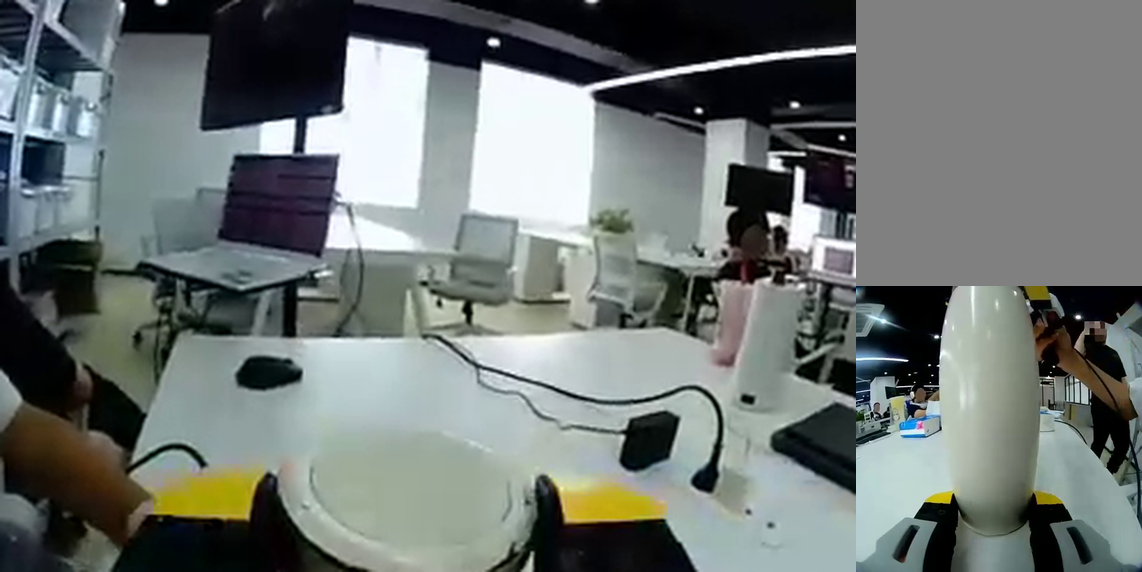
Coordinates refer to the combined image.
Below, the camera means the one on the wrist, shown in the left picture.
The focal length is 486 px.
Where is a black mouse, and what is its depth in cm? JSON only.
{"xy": [267, 372], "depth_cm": 66.1}
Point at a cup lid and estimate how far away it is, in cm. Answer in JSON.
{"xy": [405, 533], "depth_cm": 8.3}
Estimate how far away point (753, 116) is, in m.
4.881
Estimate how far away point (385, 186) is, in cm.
475.2
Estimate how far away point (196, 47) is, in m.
4.213
